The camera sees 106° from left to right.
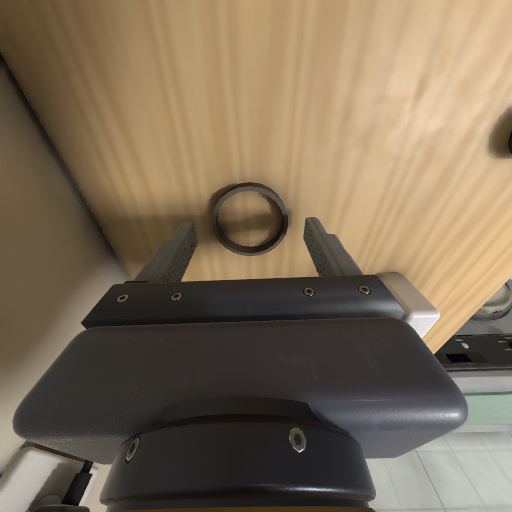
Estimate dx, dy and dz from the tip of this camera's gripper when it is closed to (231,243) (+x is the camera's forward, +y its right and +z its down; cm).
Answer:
(2.8, -1.9, 0.9)

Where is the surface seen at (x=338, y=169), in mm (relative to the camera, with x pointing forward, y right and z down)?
(156, 68, -71)

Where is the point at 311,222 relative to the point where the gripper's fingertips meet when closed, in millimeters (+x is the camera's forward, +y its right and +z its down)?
(-15, 48, -4)

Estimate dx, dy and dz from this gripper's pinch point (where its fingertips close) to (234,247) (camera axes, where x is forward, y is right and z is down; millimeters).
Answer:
(26, -16, 14)

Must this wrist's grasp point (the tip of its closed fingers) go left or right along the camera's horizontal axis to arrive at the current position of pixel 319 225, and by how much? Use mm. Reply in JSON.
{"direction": "right", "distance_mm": 53}

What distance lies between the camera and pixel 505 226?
188 mm

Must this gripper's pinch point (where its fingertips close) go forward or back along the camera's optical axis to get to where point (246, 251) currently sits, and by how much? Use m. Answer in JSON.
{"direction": "forward", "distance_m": 0.028}

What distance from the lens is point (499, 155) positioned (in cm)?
15.1

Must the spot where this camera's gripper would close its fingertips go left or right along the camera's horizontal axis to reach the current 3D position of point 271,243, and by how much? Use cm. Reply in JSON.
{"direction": "right", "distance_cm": 2.1}

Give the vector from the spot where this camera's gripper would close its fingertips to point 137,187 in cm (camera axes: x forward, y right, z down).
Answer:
(0.0, -9.6, -3.7)

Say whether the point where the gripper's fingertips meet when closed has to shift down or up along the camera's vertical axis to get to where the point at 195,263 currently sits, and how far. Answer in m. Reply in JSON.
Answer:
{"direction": "down", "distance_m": 0.030}

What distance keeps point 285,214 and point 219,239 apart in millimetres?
65

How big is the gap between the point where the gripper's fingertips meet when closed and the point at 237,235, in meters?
0.03

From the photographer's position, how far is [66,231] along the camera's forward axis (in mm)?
156

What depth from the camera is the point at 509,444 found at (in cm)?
82.1

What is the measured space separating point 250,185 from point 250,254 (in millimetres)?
66

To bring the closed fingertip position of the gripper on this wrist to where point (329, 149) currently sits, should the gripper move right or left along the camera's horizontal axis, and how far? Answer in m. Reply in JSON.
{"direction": "right", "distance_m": 0.062}

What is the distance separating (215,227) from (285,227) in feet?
0.21

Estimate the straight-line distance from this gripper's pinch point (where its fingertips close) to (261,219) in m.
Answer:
0.03

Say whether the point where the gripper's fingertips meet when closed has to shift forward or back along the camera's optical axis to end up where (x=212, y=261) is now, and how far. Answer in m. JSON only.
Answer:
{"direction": "forward", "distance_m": 0.047}
